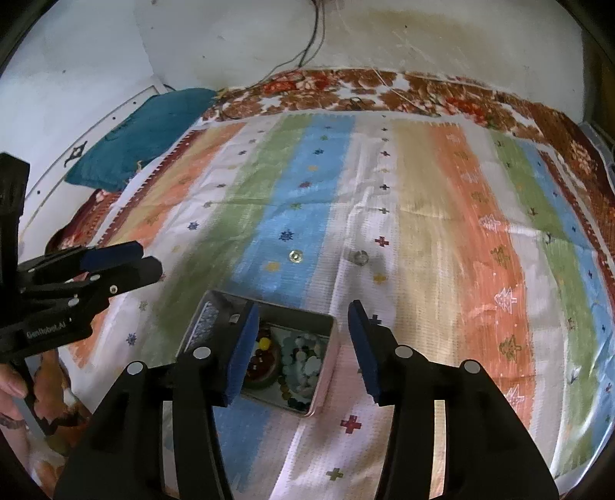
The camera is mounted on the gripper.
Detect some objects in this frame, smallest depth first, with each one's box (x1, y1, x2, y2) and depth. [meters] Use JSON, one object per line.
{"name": "silver ring", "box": [289, 250, 303, 263], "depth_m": 0.323}
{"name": "teal pillow", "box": [65, 88, 216, 192], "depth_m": 0.632}

